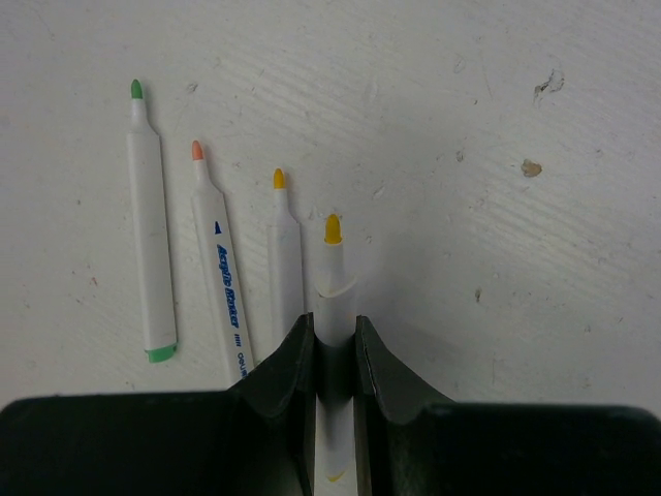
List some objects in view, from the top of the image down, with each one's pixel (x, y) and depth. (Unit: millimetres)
- green marker: [148, 200], 157 mm
- orange marker: [218, 262], 157 mm

